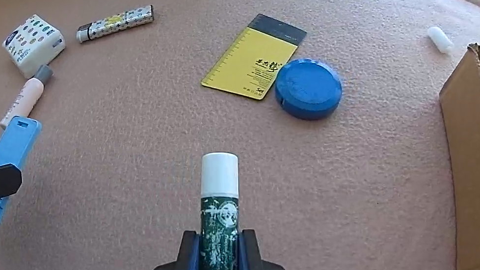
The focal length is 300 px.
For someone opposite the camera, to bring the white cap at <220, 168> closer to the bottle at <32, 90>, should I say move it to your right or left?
right
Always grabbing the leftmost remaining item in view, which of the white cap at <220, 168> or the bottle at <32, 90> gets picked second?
the white cap
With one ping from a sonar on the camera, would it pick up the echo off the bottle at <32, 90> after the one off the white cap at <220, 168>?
yes
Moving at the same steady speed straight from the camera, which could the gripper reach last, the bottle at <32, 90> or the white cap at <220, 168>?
the bottle
